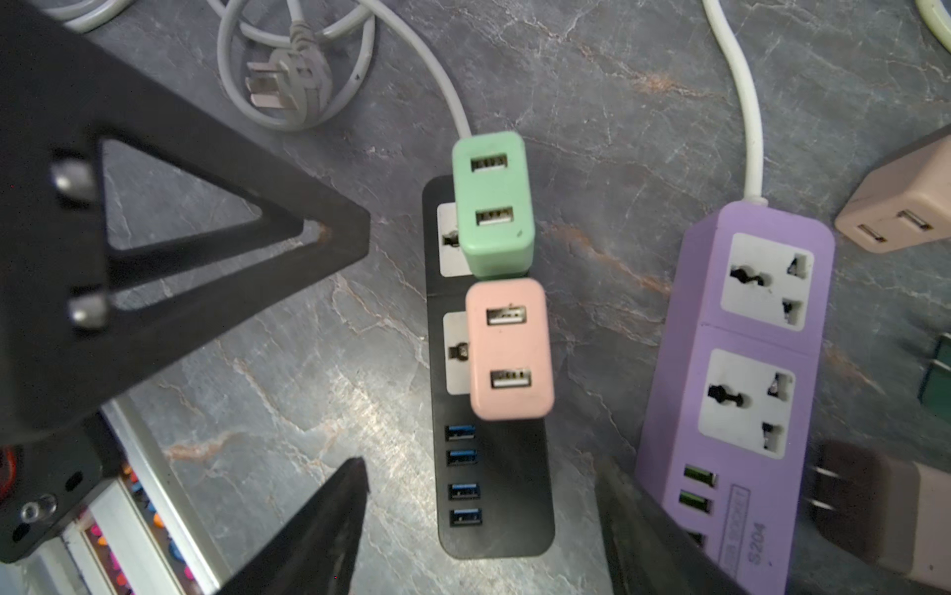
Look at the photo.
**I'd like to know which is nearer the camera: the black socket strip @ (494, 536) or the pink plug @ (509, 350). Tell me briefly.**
Pretty sure it's the pink plug.

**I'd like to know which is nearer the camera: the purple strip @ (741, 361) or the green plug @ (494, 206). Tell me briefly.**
Pretty sure it's the green plug.

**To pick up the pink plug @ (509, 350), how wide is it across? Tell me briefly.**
Close to 25 millimeters.

